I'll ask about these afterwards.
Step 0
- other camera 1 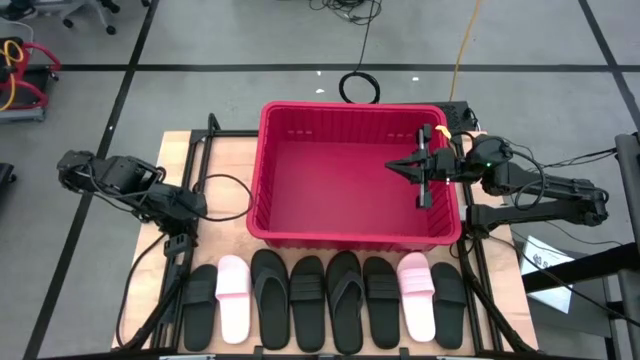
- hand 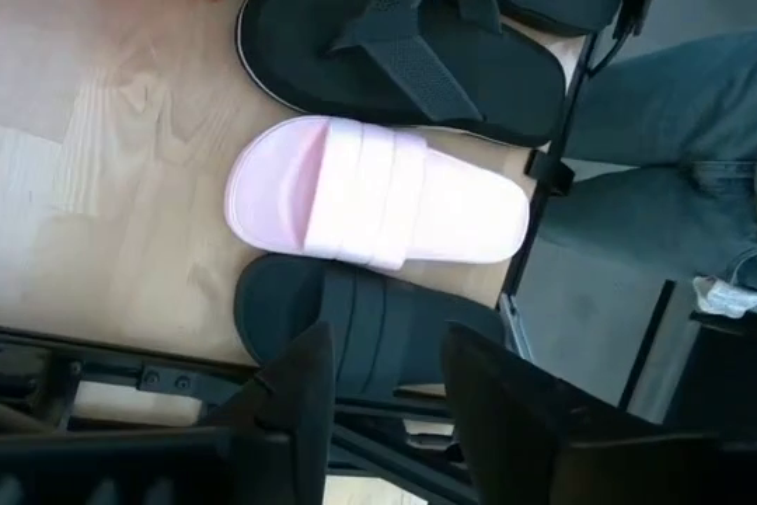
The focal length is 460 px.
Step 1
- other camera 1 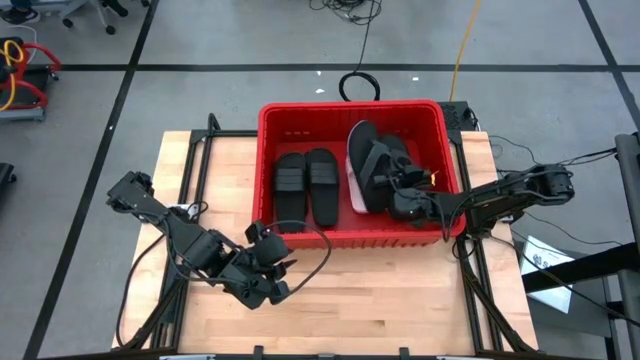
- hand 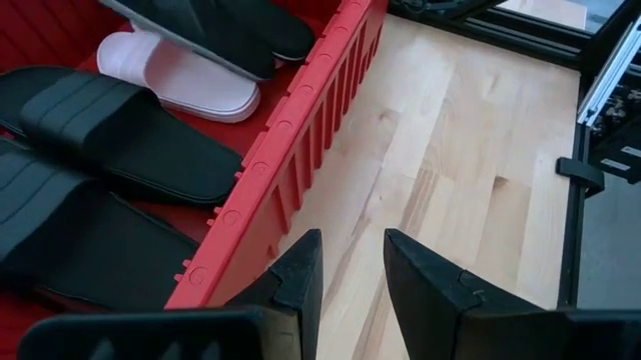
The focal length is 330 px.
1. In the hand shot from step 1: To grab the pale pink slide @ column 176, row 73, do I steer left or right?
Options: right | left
left
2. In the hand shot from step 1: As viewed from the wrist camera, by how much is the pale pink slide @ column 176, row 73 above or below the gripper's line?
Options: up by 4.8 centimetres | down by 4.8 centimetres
up by 4.8 centimetres
